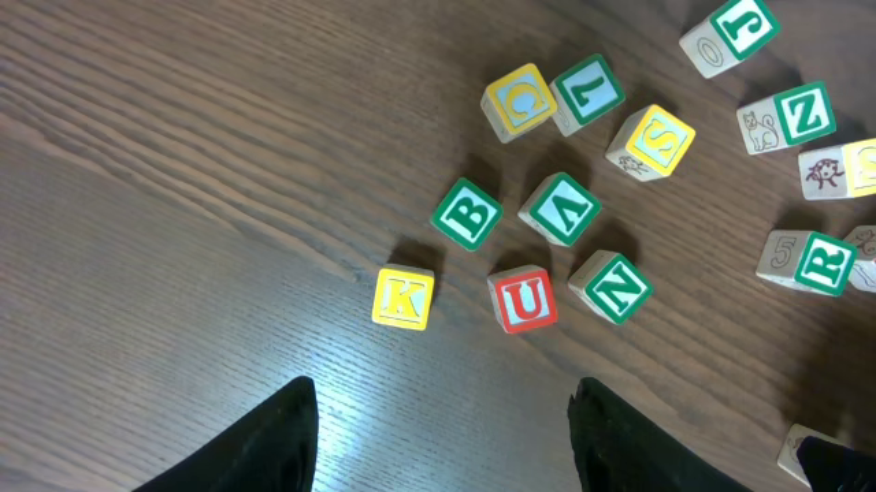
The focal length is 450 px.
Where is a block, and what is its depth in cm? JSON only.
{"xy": [561, 209], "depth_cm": 24.0}
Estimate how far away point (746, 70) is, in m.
0.269
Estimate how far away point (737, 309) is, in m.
0.276
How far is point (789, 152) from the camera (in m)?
0.272
